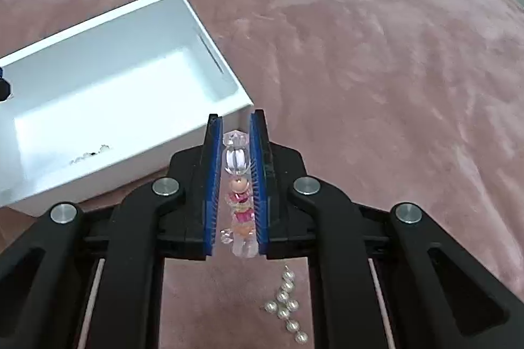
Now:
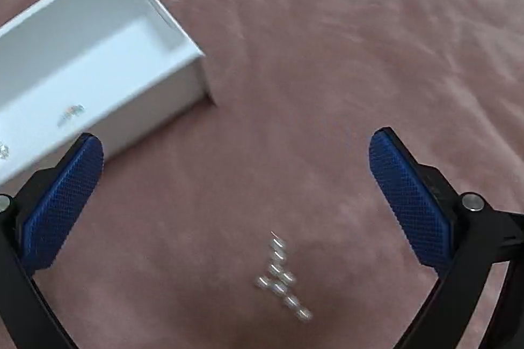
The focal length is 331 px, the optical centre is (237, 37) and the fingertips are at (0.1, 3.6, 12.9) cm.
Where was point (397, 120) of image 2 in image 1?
[405, 179]
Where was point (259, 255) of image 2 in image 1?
[270, 283]
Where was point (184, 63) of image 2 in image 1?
[234, 108]
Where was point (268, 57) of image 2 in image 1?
[299, 104]
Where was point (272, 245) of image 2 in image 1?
[284, 276]
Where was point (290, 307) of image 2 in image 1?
[291, 330]
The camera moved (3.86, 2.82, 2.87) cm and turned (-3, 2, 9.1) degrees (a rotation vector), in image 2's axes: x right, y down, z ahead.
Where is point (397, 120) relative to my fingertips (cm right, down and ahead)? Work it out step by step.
Match in image 1: (405, 179)
Lens distortion: too large to triangulate
Depth by eye ≈ 30.1 cm
Right of the camera ≈ 16.2 cm
Down from the camera ≈ 8.4 cm
From the fingertips = (right, down, depth) - fingertips = (16.2, 8.4, 30.1) - (0.1, 3.6, 12.9) = (16.1, 4.8, 17.2) cm
Is that point where the fingertips would close? no
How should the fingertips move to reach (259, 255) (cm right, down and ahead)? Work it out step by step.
Match in image 1: (270, 283)
Lens distortion: too large to triangulate
Depth by eye ≈ 23.5 cm
Right of the camera ≈ 1.8 cm
Down from the camera ≈ 18.5 cm
From the fingertips = (right, down, depth) - fingertips = (1.8, 18.5, 23.5) - (0.1, 3.6, 12.9) = (1.7, 14.9, 10.6) cm
Is that point where the fingertips would close? no
